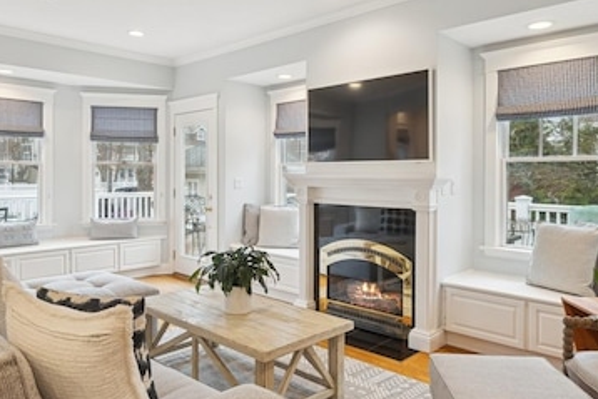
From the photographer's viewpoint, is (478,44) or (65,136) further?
(65,136)

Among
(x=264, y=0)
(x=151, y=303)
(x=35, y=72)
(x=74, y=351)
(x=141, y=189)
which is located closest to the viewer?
(x=74, y=351)

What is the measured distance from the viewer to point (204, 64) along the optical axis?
5355mm

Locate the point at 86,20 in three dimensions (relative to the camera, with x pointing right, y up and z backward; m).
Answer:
(-1.89, 1.58, -4.12)

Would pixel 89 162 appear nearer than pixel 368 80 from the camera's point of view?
No

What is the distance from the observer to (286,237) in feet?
16.8

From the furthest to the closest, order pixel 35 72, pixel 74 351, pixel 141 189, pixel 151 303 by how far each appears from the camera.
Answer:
pixel 141 189, pixel 35 72, pixel 151 303, pixel 74 351

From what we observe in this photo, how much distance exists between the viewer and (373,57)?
149 inches

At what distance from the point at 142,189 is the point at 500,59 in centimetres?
420

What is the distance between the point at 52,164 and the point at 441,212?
4.26m

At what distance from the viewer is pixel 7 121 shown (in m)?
4.99

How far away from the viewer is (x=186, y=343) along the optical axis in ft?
10.3

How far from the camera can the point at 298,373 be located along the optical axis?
2953 mm

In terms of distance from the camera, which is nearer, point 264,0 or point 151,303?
point 151,303

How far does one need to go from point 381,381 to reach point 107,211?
4022 millimetres

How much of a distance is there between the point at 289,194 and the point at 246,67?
1.51 m

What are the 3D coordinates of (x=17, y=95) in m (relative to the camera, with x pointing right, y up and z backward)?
(-3.06, 1.13, -5.05)

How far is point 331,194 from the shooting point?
13.5 feet

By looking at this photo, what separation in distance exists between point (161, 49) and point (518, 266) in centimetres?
407

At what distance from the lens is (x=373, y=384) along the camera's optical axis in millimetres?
3020

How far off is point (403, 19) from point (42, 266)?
13.8ft

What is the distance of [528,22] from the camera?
129 inches

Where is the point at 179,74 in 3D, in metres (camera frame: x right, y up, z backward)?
(-1.44, 1.51, -5.70)
